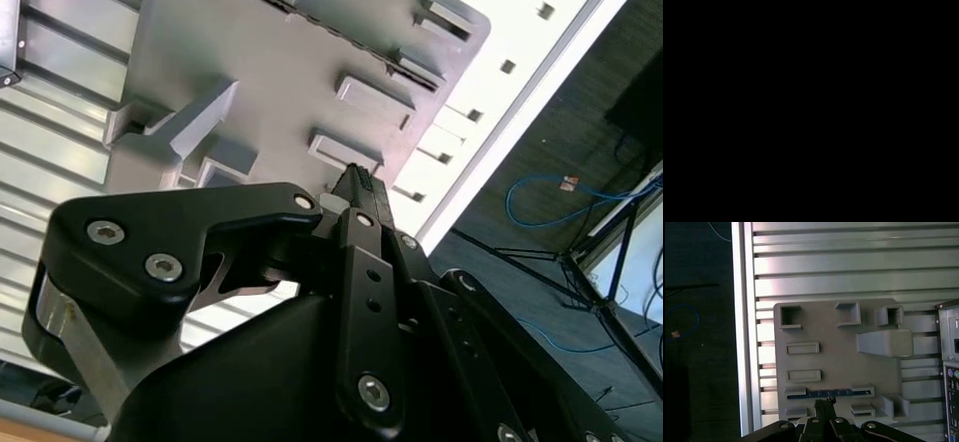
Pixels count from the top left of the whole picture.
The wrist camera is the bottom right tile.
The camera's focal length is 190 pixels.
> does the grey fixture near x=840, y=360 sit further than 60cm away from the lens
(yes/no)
no
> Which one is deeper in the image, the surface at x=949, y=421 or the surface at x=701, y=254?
surface at x=701, y=254
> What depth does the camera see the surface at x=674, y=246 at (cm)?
116.2
